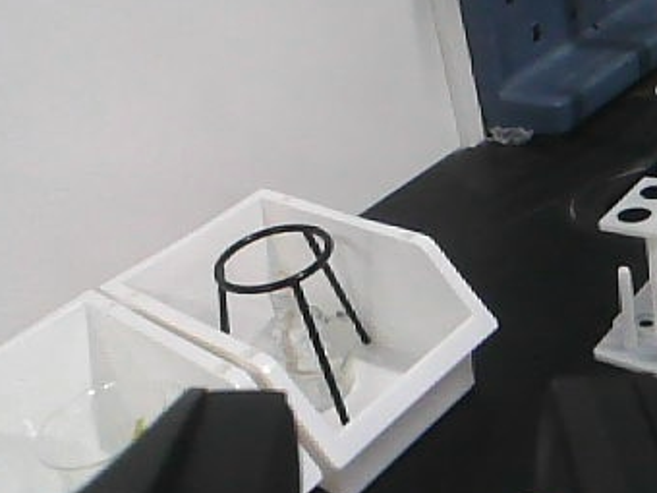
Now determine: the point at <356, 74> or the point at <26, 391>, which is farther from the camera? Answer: The point at <356, 74>.
